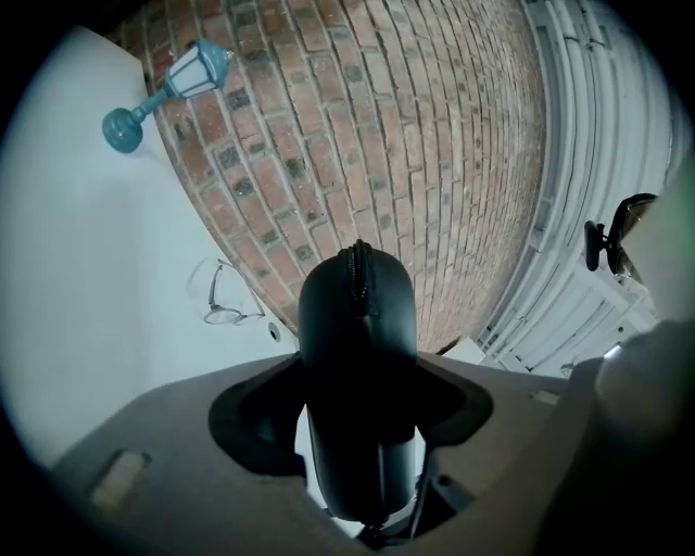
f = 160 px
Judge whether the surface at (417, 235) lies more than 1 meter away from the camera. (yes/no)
No
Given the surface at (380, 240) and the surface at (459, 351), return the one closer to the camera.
Measured from the camera, the closer of the surface at (380, 240) and the surface at (459, 351) is the surface at (380, 240).
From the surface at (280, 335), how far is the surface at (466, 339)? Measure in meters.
A straight line from the surface at (280, 335) to the surface at (466, 339) would be 1.740 meters long.
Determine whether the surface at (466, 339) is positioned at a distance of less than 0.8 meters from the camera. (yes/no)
No
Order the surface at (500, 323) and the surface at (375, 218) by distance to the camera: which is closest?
Between the surface at (375, 218) and the surface at (500, 323), the nearer to the camera turns out to be the surface at (375, 218).
